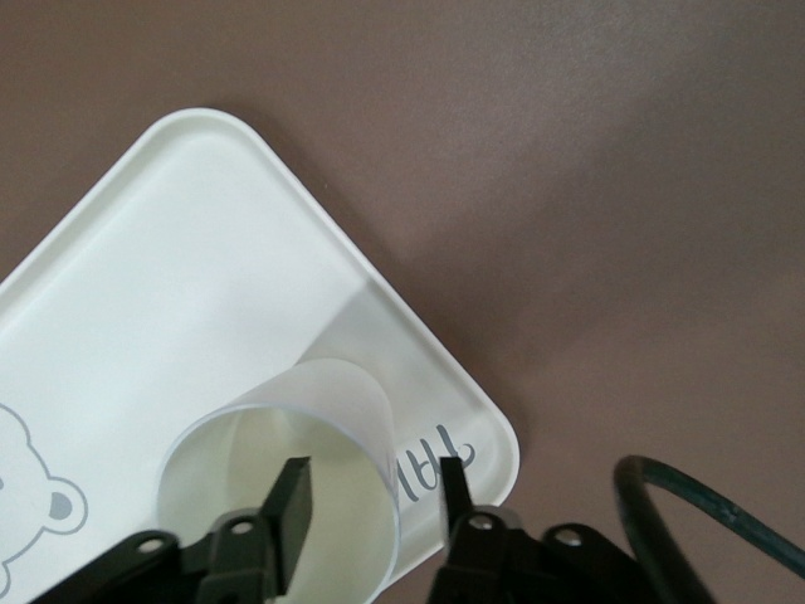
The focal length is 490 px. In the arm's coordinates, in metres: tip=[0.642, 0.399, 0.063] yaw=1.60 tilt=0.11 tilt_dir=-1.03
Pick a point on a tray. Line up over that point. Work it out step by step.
Tray: at (196, 276)
Spot straight below the gripper: (385, 438)
Error right in the picture ≈ -0.087 m
Error up in the picture ≈ 0.063 m
Picture right, in the arm's axes = (cos(yaw), sin(yaw)) = (cos(1.60), sin(1.60)) = (-0.029, 1.000)
Picture up, in the arm's axes = (-sin(yaw), cos(yaw)) = (-1.000, -0.029)
Move = error right × picture right + error up × picture up = -0.087 × (-0.029, 1.000) + 0.063 × (-1.000, -0.029) = (-0.060, -0.089) m
New position = tip + move = (0.642, 0.399) + (-0.060, -0.089) = (0.582, 0.310) m
Length of the move = √((-0.060)² + (-0.089)²) = 0.107 m
Lined up to begin with (within 0.02 m)? 0.107 ≥ 0.02, so no
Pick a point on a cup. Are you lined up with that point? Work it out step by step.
Cup: at (322, 412)
Spot straight below the gripper: (385, 438)
Error right in the picture ≈ -0.014 m
Error up in the picture ≈ 0.025 m
Picture right, in the arm's axes = (cos(yaw), sin(yaw)) = (cos(1.60), sin(1.60)) = (-0.029, 1.000)
Picture up, in the arm's axes = (-sin(yaw), cos(yaw)) = (-1.000, -0.029)
Move = error right × picture right + error up × picture up = -0.014 × (-0.029, 1.000) + 0.025 × (-1.000, -0.029) = (-0.025, -0.015) m
New position = tip + move = (0.642, 0.399) + (-0.025, -0.015) = (0.617, 0.384) m
Length of the move = √((-0.025)² + (-0.015)²) = 0.029 m
Lined up (within 0.02 m)? 0.029 ≥ 0.02, so no
